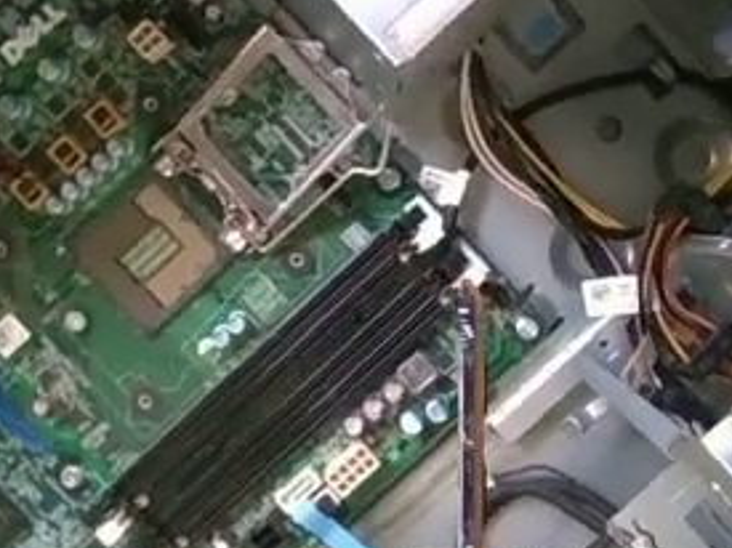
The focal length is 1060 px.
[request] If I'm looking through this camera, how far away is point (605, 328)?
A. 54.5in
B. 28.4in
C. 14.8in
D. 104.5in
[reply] C
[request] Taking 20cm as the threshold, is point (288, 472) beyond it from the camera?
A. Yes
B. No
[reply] A
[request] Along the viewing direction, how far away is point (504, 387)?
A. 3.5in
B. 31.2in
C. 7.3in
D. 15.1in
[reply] D
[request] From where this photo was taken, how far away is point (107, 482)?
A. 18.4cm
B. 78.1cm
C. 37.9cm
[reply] C
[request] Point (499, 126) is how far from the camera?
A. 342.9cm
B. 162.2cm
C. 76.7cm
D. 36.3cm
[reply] D
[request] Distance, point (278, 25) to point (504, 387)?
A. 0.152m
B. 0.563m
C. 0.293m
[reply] A
